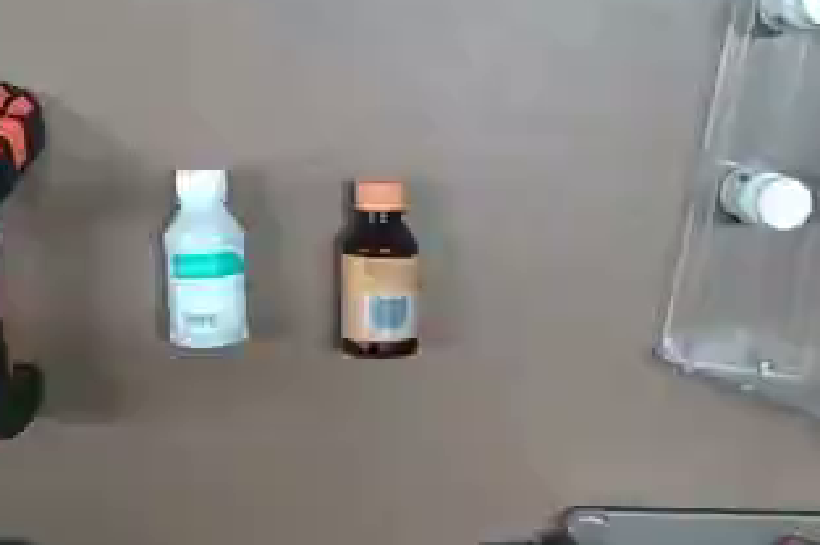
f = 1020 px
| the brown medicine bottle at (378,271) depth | 56.2 cm |
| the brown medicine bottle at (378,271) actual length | 9.8 cm |
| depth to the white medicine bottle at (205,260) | 56.1 cm |
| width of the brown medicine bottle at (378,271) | 4.6 cm |
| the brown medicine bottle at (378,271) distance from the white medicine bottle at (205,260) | 9.6 cm |
